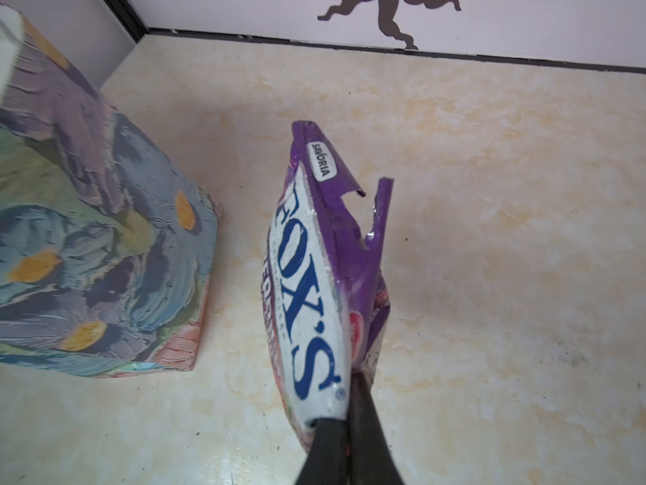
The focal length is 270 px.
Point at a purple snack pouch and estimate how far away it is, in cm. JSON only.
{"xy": [324, 294], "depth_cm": 8.3}
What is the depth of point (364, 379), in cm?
8.7
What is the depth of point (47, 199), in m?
0.143
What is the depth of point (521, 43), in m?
0.459
